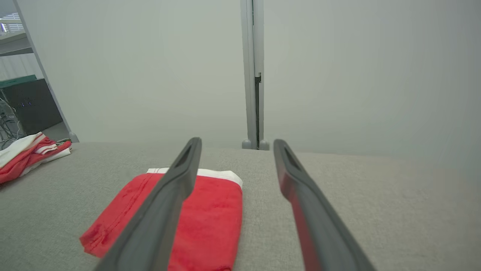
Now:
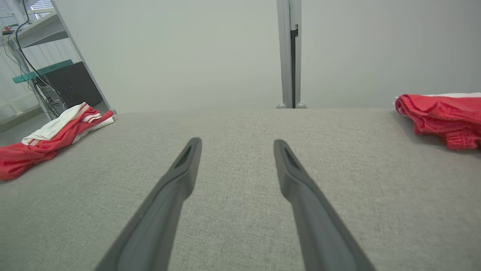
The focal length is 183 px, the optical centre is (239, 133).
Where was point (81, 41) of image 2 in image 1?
[48, 63]
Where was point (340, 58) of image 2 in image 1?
[297, 104]
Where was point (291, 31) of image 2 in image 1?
[255, 78]
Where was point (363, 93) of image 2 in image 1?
[318, 134]
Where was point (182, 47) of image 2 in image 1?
[153, 80]
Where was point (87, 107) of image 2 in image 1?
[42, 137]
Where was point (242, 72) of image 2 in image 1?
[211, 109]
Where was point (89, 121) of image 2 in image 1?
[43, 152]
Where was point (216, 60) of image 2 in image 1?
[186, 95]
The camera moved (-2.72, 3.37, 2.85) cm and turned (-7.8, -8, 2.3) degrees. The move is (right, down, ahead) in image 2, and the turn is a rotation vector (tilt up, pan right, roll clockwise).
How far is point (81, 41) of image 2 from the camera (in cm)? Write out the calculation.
Same point in image 1: (48, 63)
Lens distortion: too large to triangulate
Depth ~ 83.3 cm
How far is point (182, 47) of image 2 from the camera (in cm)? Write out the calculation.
Same point in image 1: (153, 80)
Lens distortion: small
Without the rotation = (153, 80) rotated by (7.8, 8, -2.3) degrees = (177, 59)
Disparity in y = 59 - 47 = 12 px
Pixels from centre = 59 - 133 = -74 px
Depth = (focal length * move down - pixels from centre * move ahead) / disparity = (183 * 3.37 - (-74) * 2.85) / 12 = (616.71 - (-210.9)) / 12 = 827.61 / 12 = 69.0 cm
